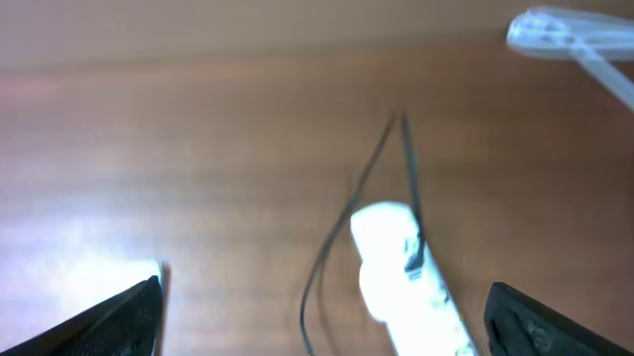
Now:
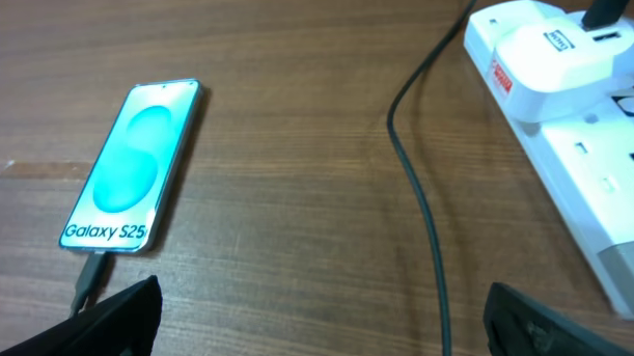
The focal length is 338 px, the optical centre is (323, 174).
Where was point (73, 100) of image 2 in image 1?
[46, 274]
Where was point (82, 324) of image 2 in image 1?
on the gripper
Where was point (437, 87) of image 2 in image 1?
[333, 266]
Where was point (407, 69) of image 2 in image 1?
[313, 248]
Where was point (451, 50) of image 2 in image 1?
[343, 233]
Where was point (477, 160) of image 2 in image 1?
[357, 327]
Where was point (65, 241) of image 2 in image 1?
out of view
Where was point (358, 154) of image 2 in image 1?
[283, 325]
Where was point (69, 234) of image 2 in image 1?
out of view
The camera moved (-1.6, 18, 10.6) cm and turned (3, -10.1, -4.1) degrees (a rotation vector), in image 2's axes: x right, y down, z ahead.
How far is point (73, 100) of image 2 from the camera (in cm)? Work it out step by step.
Match in image 1: (46, 274)
Lens distortion: small
Corrected for the turn = (46, 274) rotated by (-3, 10.1, 4.1) degrees = (125, 265)
Parallax in y = 265 - 100 = 165 px
Pixels from centre = 265 - 174 = 91 px
Depth = (focal length * move down - pixels from centre * move ahead) / parallax = (338 * 18 - 91 * 10.6) / 165 = (6084 - 964.6) / 165 = 5119.4 / 165 = 31.0 cm
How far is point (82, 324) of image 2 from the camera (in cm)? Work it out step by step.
Match in image 1: it moves with the camera, so can't triangulate
Estimated depth ≈ 6.7 cm
